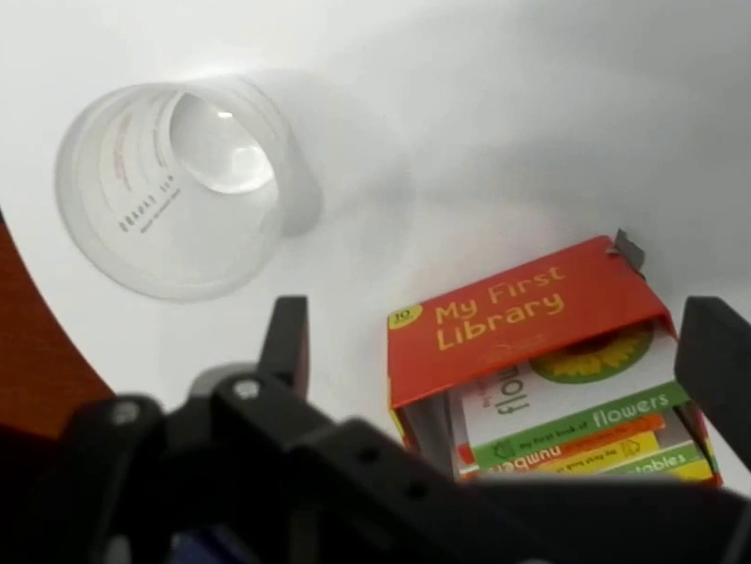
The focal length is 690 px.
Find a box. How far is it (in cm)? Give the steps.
Pixel: (571, 297)
Endpoints: (391, 411), (666, 310)
Size in pixels = √((666 - 391)² + (411 - 310)²) = 293 px
Physical size ≈ 13.4 cm
Distance = focal length × physical size / size in pixels = 690 × 13.4 / 293 = 31.6 cm
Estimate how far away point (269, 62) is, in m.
0.37
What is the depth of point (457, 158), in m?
0.39
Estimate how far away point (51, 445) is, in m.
1.31
